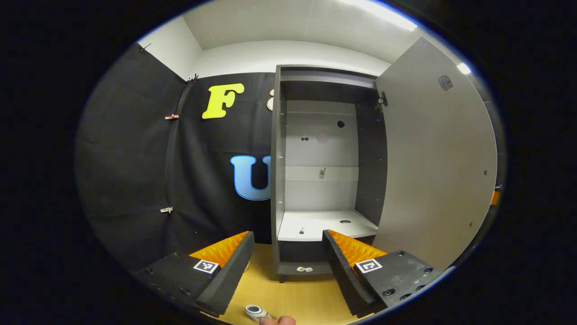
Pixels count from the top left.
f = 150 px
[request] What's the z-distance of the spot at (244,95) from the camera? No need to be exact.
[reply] 868 mm.
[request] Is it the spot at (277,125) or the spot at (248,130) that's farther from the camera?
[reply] The spot at (248,130).
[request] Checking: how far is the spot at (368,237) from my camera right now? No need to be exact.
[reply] 415 mm.
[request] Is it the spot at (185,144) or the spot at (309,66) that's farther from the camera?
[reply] The spot at (185,144).
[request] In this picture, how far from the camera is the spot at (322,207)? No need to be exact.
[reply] 657 mm.
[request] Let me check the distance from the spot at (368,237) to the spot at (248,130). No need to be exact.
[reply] 887 mm.
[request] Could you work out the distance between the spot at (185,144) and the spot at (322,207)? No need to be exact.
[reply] 972 mm.
